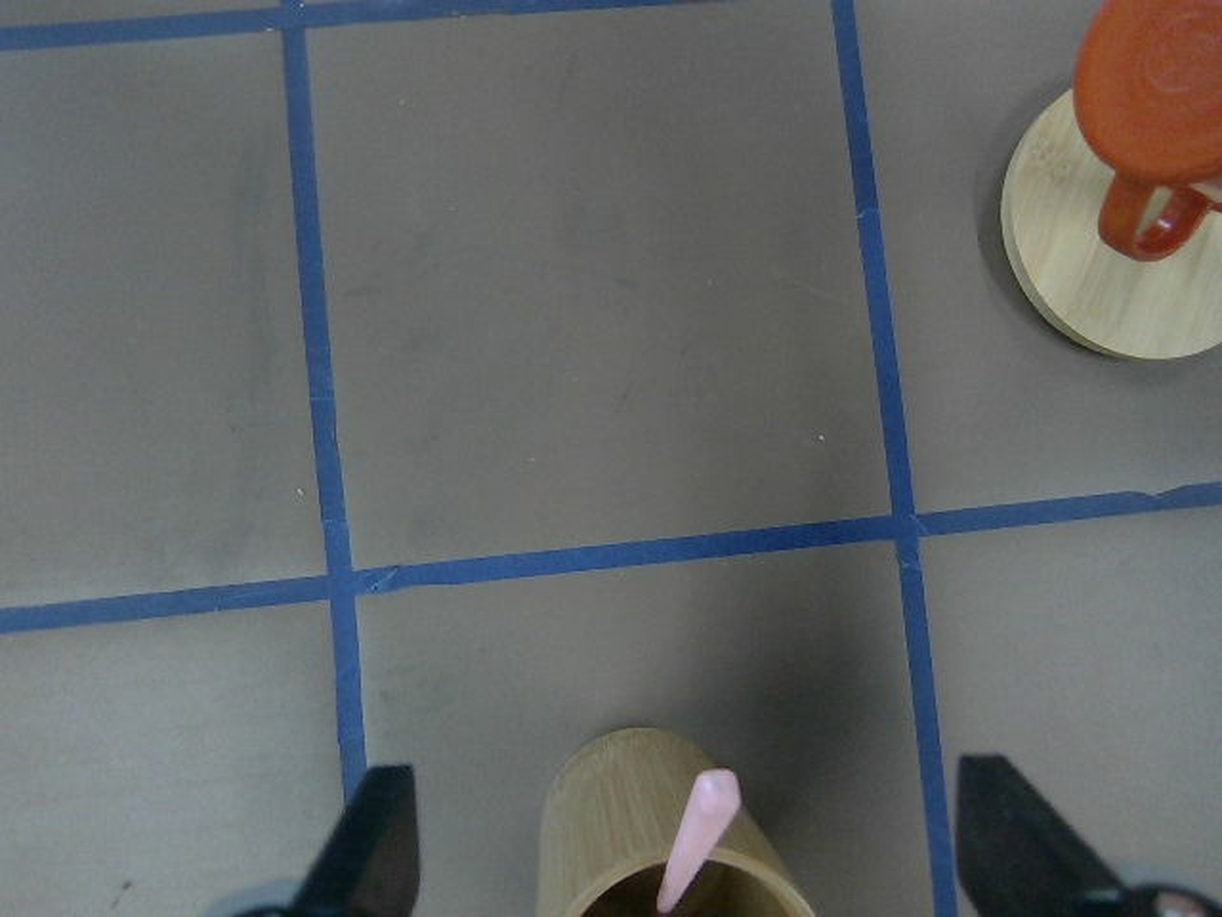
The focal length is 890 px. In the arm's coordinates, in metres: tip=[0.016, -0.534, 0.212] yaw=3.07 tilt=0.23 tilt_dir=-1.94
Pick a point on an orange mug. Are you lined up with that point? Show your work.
Orange mug: at (1146, 79)
Where the gripper would land: (613, 651)
Offset right in the picture ~ 0.144 m
Offset up in the picture ~ 0.169 m
Picture right, in the arm's axes = (cos(yaw), sin(yaw)) = (cos(3.07), sin(3.07)) = (-0.997, 0.072)
Picture up, in the arm's axes = (-sin(yaw), cos(yaw)) = (-0.072, -0.997)
Move = offset right * picture right + offset up * picture up = 0.144 * (-0.997, 0.072) + 0.169 * (-0.072, -0.997) = (-0.156, -0.158) m
Goal = tip + move = (0.016, -0.534) + (-0.156, -0.158) = (-0.140, -0.692) m
Distance to move = sqrt((-0.156)**2 + (-0.158)**2) = 0.222 m
Lined up (within 0.02 m)? 0.222 >= 0.02, so no
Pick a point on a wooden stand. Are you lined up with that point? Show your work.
Wooden stand: at (1098, 268)
Where the gripper would land: (613, 651)
Offset right in the picture ~ 0.208 m
Offset up in the picture ~ 0.155 m
Picture right, in the arm's axes = (cos(yaw), sin(yaw)) = (cos(3.07), sin(3.07)) = (-0.997, 0.072)
Picture up, in the arm's axes = (-sin(yaw), cos(yaw)) = (-0.072, -0.997)
Move = offset right * picture right + offset up * picture up = 0.208 * (-0.997, 0.072) + 0.155 * (-0.072, -0.997) = (-0.219, -0.140) m
Goal = tip + move = (0.016, -0.534) + (-0.219, -0.140) = (-0.203, -0.674) m
Distance to move = sqrt((-0.219)**2 + (-0.140)**2) = 0.260 m
Lined up (within 0.02 m)? 0.260 >= 0.02, so no
